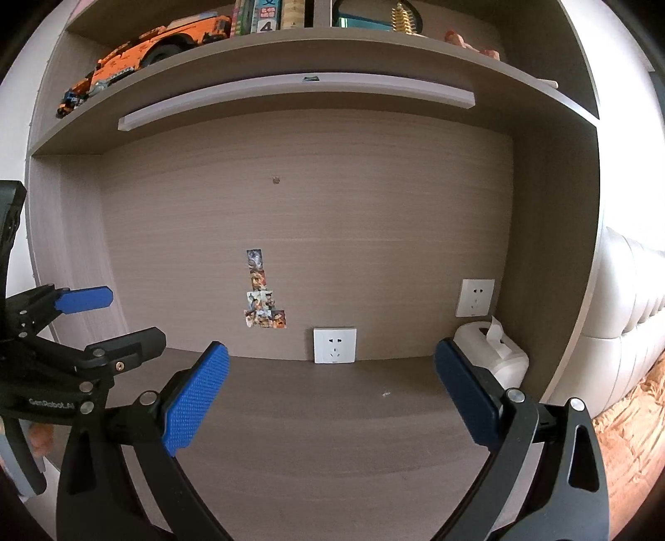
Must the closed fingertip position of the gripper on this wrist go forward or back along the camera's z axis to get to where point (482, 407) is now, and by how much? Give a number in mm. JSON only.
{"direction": "back", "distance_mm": 65}

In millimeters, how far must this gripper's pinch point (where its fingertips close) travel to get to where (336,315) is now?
354

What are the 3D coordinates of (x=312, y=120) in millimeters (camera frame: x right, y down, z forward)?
(-30, -253, 368)

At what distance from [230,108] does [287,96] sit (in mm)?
99

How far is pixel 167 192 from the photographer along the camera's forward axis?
0.40 meters

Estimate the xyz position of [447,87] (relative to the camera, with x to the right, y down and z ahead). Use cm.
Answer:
(13.7, -21.7, 21.6)

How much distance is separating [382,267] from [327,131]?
255 mm

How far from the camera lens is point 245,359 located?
0.51 m

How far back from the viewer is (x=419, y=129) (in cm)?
37.0

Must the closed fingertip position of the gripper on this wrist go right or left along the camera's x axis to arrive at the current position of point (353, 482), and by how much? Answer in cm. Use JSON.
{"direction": "right", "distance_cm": 2.9}

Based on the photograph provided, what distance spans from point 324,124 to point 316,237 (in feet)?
0.64

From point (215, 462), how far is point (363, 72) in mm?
533

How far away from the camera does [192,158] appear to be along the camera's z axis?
38.4 cm

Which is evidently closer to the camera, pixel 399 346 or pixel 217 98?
pixel 217 98

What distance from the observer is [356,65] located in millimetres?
200

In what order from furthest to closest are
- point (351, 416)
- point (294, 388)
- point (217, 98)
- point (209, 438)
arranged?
point (294, 388), point (351, 416), point (209, 438), point (217, 98)

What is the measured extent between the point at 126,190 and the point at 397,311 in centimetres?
62.6

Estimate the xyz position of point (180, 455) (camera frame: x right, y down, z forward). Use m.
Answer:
(-0.224, 0.272, 0.257)

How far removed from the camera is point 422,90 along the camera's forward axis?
221 millimetres

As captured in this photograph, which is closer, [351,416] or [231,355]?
[351,416]

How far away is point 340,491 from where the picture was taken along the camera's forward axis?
23.7 cm

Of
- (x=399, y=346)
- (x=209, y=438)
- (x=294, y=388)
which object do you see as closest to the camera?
(x=209, y=438)

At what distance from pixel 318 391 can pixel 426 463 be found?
231mm

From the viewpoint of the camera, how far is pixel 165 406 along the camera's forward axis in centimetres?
6.1

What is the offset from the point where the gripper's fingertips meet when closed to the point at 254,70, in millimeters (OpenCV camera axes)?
(-84, -254, 71)

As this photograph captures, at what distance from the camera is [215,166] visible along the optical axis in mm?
391

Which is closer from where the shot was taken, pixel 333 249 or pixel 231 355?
pixel 333 249
